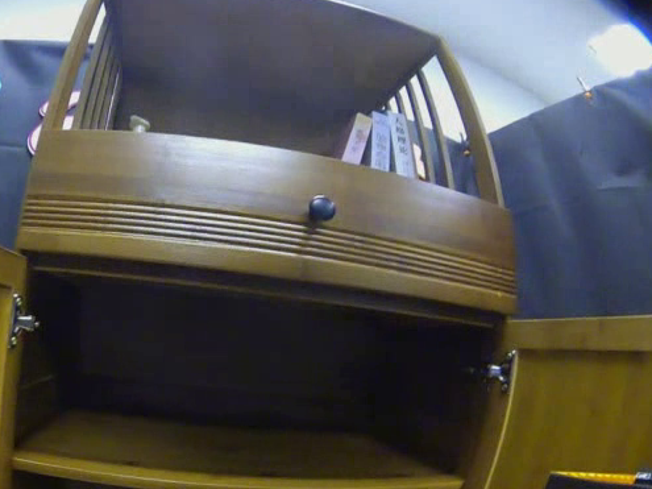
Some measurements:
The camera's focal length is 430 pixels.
Input: The spot at x=415, y=410 — depth (inches)? Digits only.
Output: 23.0
Input: Estimate how far from the lens the spot at x=377, y=450 is. In inches, please. Digits only.
Output: 20.3
Input: Is the distance from the camera to the spot at x=186, y=364 greater than the distance to the spot at x=62, y=100? (Y/N)
Output: Y
